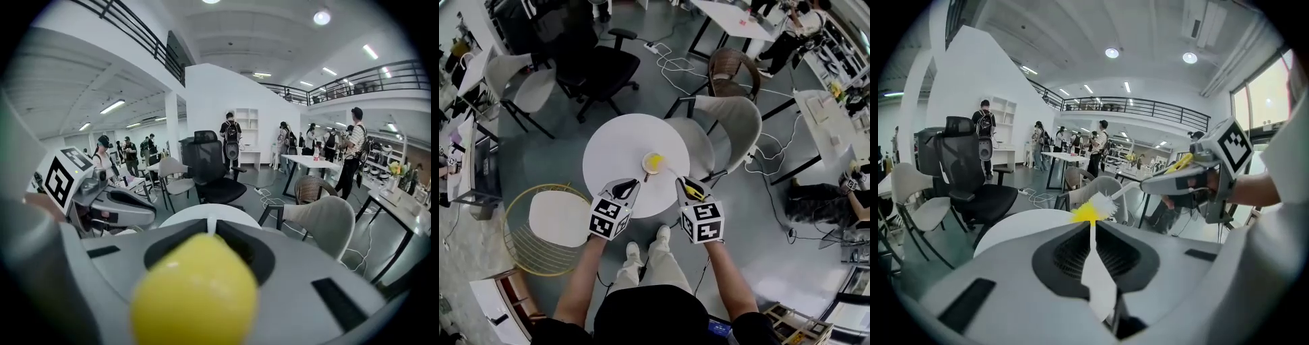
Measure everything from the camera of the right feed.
Q1. How far is the white bristles @ column 1106, row 204 located from the yellow brush @ column 1088, row 215 (metres)?
A1. 0.04 m.

Q2. Say the depth of the white bristles @ column 1106, row 204. I need it in metres.
A2. 0.20 m.

Q3. How far does the camera sit from the yellow brush @ column 1088, row 215 (metres)?
A3. 0.20 m.

Q4. How much distance separates the camera from the point at column 1173, row 129 (metres)?
A4. 3.29 m.

